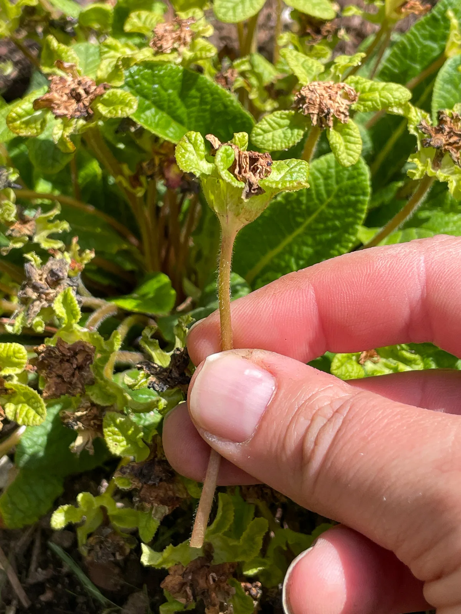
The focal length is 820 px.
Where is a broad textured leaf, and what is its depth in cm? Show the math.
Pixel: (305, 223)
Edges: (241, 274), (368, 174)
Apparent size = sqrt((368 - 241)^2 + (274 - 174)^2) = 162 px
Physical size: about 4.0 cm
Depth = focal length * physical size / apparent size = 820 * 4.0 / 162 = 20.2 cm
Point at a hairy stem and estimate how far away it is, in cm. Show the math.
Pixel: (225, 345)
Edges: (200, 546), (230, 230)
Apparent size = sqrt((230 - 200)^2 + (546 - 230)^2) = 317 px
Physical size: about 5.7 cm
Depth = focal length * physical size / apparent size = 820 * 5.7 / 317 = 14.7 cm
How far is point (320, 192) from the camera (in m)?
0.196
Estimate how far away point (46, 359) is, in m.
0.166
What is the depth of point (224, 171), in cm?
13.0
